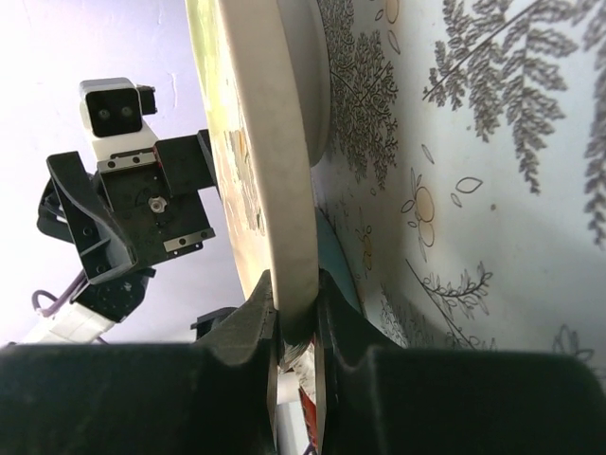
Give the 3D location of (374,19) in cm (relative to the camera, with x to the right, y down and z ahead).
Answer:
(2.1, -6.3, 11.0)

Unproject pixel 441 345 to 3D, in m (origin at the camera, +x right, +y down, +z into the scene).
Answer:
(0.039, 0.032, 0.104)

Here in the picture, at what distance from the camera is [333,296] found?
0.368 ft

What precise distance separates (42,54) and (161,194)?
0.454m

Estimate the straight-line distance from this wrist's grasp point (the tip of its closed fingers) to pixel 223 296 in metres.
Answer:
0.760

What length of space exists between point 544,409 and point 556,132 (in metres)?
0.040

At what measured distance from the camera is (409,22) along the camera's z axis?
0.294 ft

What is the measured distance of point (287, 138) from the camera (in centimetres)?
8.7

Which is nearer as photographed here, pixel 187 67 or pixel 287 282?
pixel 287 282

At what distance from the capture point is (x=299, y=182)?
91 millimetres

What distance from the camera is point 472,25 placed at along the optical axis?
0.067 metres

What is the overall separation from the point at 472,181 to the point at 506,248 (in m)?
0.015

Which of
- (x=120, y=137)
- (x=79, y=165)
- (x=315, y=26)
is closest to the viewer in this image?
(x=315, y=26)

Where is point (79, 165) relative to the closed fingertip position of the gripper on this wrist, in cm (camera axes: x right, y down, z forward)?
(-16.7, -6.9, 12.7)

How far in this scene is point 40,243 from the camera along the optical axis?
719mm

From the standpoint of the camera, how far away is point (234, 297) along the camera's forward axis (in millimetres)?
883

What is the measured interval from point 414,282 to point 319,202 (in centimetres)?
14.6

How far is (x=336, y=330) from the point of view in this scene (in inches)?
3.39

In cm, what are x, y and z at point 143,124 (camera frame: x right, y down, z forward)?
(-14.6, -9.7, 33.7)

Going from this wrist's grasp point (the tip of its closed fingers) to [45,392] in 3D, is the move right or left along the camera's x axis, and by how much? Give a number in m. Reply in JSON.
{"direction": "left", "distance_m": 0.021}

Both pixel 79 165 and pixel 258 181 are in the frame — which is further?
pixel 79 165

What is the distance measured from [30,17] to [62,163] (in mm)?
458

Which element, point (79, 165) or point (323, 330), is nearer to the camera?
point (323, 330)

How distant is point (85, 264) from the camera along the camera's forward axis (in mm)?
272

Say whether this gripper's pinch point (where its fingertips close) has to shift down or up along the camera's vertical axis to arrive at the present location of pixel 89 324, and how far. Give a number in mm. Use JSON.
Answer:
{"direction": "down", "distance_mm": 86}

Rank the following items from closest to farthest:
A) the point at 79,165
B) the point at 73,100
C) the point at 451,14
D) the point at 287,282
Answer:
the point at 451,14, the point at 287,282, the point at 79,165, the point at 73,100

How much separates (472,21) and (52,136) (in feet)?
2.443
